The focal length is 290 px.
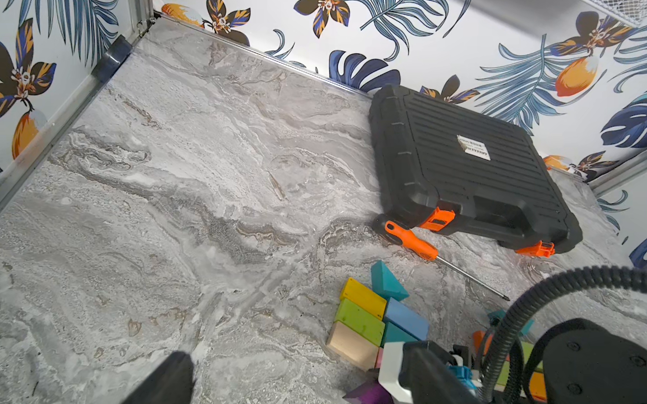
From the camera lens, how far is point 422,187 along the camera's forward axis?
45.2 centimetres

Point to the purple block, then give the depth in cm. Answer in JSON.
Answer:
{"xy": [371, 395], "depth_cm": 32.1}

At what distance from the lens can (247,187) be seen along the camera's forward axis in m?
0.432

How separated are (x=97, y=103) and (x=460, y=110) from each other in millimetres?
651

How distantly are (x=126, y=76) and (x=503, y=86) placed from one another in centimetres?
76.4

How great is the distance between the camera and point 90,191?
344 millimetres

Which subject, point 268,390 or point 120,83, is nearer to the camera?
point 268,390

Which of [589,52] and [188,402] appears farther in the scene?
[589,52]

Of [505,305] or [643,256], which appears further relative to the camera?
[643,256]

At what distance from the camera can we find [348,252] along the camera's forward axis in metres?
0.441

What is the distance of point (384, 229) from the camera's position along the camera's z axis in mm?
456

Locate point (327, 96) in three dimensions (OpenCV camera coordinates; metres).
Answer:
(0.006, -0.208, 0.621)

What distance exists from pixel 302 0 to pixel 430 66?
1.000 feet

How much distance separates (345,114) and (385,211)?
8.92 inches

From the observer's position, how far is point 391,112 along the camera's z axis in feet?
1.803

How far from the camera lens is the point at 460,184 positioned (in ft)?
1.602

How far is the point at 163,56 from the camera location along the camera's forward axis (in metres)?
0.507

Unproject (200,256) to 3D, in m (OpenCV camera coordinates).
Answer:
(-0.153, 0.063, 0.356)
